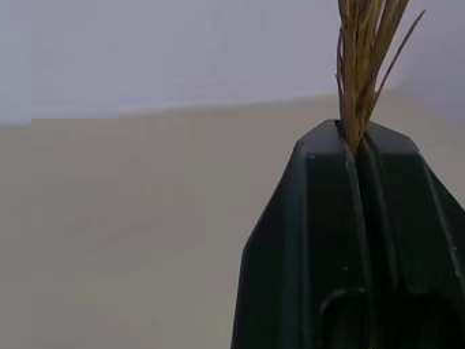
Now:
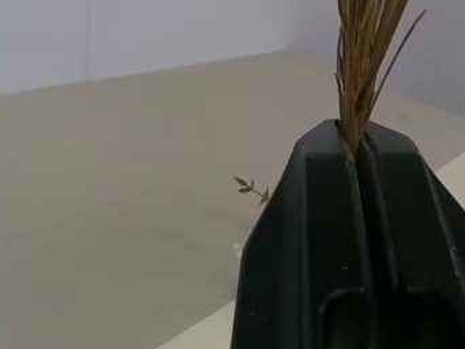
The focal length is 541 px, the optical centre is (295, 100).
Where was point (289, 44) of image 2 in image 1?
[385, 95]
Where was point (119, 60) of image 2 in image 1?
[228, 100]
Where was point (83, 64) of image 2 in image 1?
[198, 102]
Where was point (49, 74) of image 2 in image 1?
[168, 108]
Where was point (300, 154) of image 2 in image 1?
on the gripper
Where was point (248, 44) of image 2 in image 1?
hidden
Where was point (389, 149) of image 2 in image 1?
on the gripper
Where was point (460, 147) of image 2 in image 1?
out of view
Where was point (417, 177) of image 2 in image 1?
on the gripper
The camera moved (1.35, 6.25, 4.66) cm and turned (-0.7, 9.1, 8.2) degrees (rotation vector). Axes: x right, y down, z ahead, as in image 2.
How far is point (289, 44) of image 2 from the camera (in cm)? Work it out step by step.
In image 1: (385, 95)
Lens distortion: small
With the camera's turn undone = (385, 95) rotated by (0.7, -9.1, -8.2) degrees = (296, 82)
Shift in y = 82 - 44 = 38 px
Pixels from centre = 82 - 100 = -18 px
Depth = (focal length · move down - pixels from centre · move ahead) / shift = (541 · 6.25 - (-18) · 4.66) / 38 = (3381.25 - (-83.88)) / 38 = 3465.13 / 38 = 91.2 cm
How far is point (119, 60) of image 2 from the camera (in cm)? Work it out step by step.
In image 1: (228, 100)
Lens distortion: small
With the camera's turn undone = (228, 100) rotated by (0.7, -9.1, -8.2) degrees = (139, 109)
Shift in y = 109 - 60 = 49 px
Pixels from centre = 109 - 100 = 9 px
Depth = (focal length · move down - pixels from centre · move ahead) / shift = (541 · 6.25 - 9 · 4.66) / 49 = (3381.25 - 41.94) / 49 = 3339.31 / 49 = 68.1 cm
